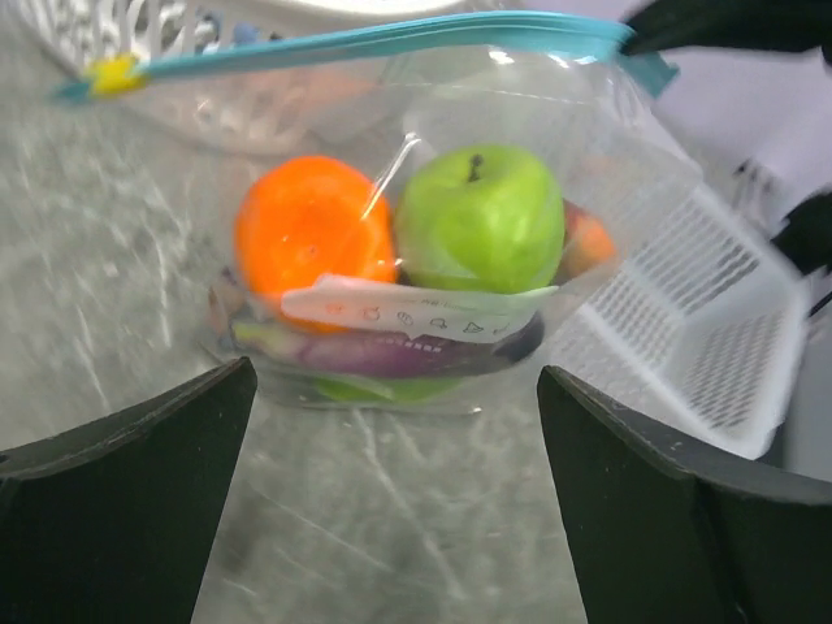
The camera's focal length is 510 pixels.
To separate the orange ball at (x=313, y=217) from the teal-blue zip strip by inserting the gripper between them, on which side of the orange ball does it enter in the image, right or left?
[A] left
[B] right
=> [B]
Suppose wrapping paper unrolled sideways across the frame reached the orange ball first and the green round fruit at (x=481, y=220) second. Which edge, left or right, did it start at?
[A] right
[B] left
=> [B]
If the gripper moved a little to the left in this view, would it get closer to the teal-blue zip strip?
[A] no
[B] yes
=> [A]
